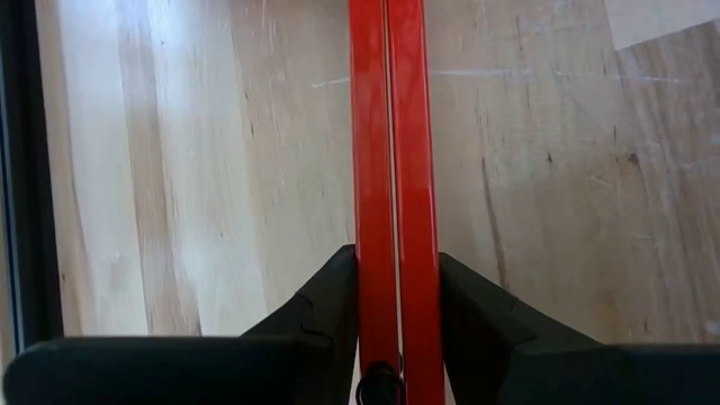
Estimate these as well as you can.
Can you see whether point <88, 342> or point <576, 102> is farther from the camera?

point <576, 102>

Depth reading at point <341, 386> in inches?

2.9

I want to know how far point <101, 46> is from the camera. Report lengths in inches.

8.7

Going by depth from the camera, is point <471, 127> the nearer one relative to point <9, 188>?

yes

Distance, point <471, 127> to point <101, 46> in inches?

9.3

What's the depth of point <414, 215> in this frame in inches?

3.4

